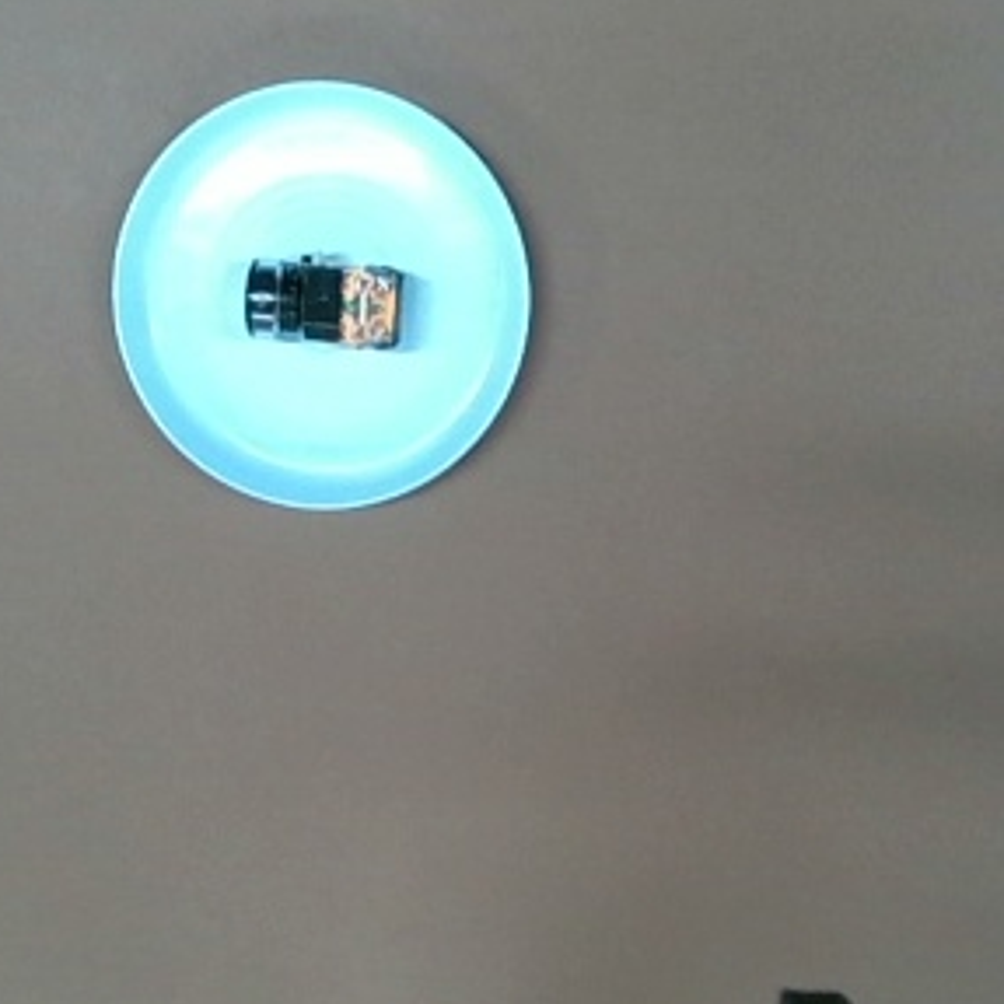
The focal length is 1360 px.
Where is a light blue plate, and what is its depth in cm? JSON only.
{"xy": [299, 169], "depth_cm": 59.8}
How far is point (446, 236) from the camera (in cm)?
59.8
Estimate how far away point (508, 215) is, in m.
0.584
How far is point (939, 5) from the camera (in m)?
0.567
